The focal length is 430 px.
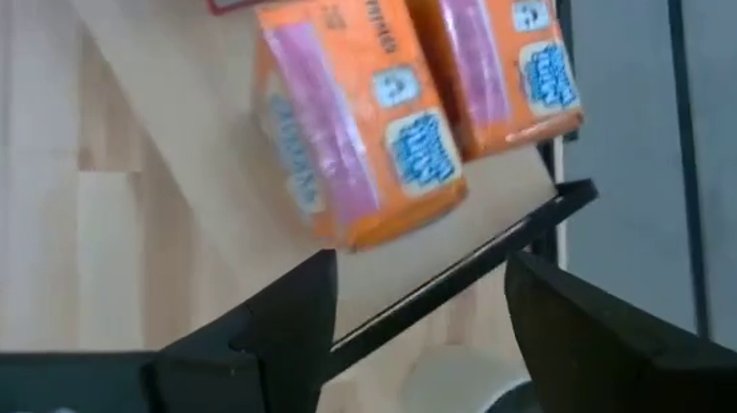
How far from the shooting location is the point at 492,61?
0.113 m

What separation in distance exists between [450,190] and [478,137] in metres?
0.016

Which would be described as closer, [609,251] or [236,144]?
[236,144]

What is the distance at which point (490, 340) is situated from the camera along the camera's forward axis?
39.9cm

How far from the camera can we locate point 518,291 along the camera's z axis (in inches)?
3.79

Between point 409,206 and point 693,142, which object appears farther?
point 693,142

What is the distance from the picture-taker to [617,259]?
54.63 inches

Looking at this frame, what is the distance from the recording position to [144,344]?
0.336m

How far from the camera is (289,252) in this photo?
8.28 inches

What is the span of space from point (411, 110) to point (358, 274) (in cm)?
12.4

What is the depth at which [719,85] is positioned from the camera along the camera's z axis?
1.551 meters

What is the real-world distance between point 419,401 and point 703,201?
164.3cm

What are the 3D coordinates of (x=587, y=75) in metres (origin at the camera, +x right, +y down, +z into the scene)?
(0.738, -0.443, 1.406)

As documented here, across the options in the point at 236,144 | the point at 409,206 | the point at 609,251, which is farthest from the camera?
the point at 609,251

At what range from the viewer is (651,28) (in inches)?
58.58

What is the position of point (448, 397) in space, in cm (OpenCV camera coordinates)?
(5.7, 13.5, 30.3)

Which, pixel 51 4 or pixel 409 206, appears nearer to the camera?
pixel 409 206

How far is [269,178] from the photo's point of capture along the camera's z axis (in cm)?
21.3

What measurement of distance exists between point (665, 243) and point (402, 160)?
169.1 centimetres

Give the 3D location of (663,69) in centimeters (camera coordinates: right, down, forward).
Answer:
(106.2, -49.3, 149.1)

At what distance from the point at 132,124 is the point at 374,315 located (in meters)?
0.255

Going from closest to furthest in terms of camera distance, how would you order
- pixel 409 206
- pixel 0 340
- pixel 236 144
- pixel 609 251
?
pixel 409 206
pixel 236 144
pixel 0 340
pixel 609 251

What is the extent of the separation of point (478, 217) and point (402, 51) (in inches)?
5.69
